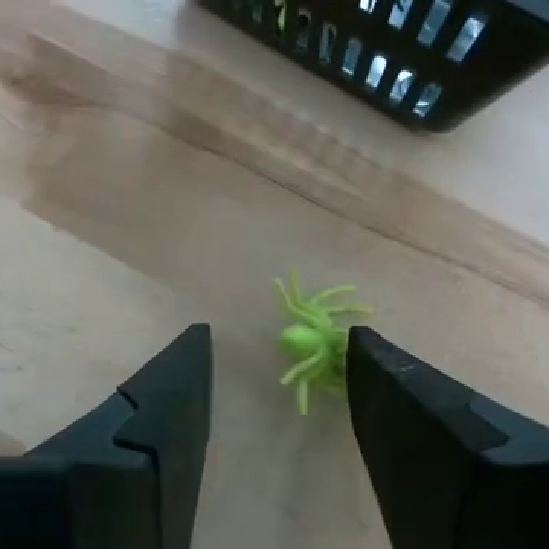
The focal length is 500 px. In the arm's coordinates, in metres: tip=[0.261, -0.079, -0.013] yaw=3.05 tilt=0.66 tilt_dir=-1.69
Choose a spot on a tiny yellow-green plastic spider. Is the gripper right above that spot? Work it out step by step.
Tiny yellow-green plastic spider: pixel (313, 342)
Going straight down, the gripper lands at: (290, 356)
Offset right in the picture ≈ 0.006 m
Offset up in the picture ≈ 0.004 m
Picture right, in the arm's axes = (cos(yaw), sin(yaw)) = (cos(3.05), sin(3.05)) = (-0.996, 0.091)
Picture up, in the arm's axes = (-sin(yaw), cos(yaw)) = (-0.091, -0.996)
Move = offset right · picture right + offset up · picture up = 0.006 · (-0.996, 0.091) + 0.004 · (-0.091, -0.996) = (-0.006, -0.003) m
Target = tip + move = (0.261, -0.079) + (-0.006, -0.003) = (0.255, -0.082) m
Length of the move = √((-0.006)² + (-0.003)²) = 0.007 m
Lined up (within 0.02 m)? 0.007 < 0.02, so yes
